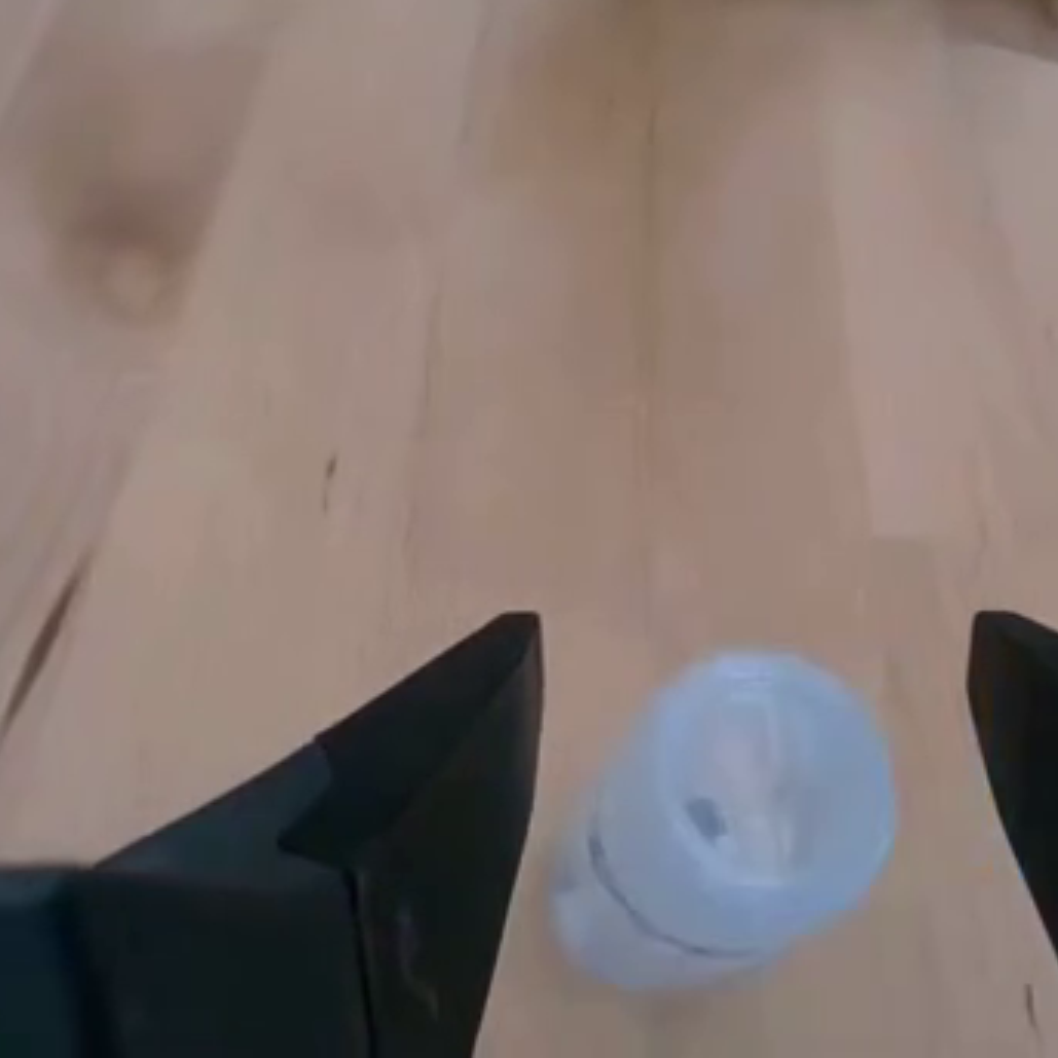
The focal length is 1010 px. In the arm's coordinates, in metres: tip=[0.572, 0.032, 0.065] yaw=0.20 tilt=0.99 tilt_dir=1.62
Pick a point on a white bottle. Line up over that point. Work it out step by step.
White bottle: pixel (729, 837)
Going straight down, the gripper lands at: (750, 693)
Offset right in the image ≈ -0.002 m
Offset up in the image ≈ -0.015 m
Image right, in the arm's axes = (cos(yaw), sin(yaw)) = (cos(0.20), sin(0.20)) = (0.980, 0.199)
Image up, in the arm's axes = (-sin(yaw), cos(yaw)) = (-0.199, 0.980)
Move = offset right * image right + offset up * image up = -0.002 * (0.980, 0.199) + (-0.015) * (-0.199, 0.980) = (0.001, -0.015) m
New position = tip + move = (0.572, 0.032) + (0.001, -0.015) = (0.573, 0.017) m
Length of the move = sqrt(0.001^2 + (-0.015)^2) = 0.015 m
Already lined up (within 0.02 m)? 0.015 < 0.02, so yes
